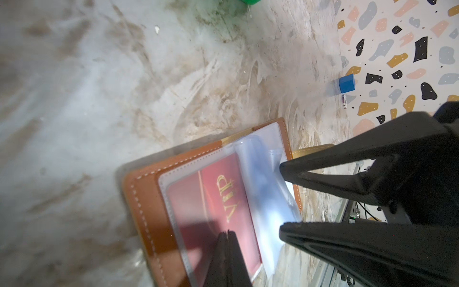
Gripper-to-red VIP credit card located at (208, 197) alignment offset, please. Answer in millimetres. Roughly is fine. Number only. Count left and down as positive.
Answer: (11, -21)
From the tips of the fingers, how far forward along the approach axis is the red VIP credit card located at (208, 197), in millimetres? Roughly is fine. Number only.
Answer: 11
